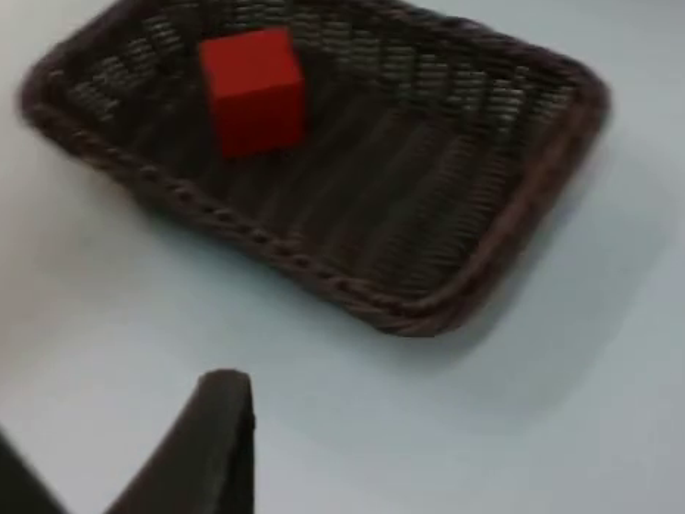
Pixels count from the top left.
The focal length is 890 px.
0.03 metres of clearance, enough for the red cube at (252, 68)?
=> No
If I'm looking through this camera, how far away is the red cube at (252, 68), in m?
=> Roughly 0.497 metres from the viewpoint.
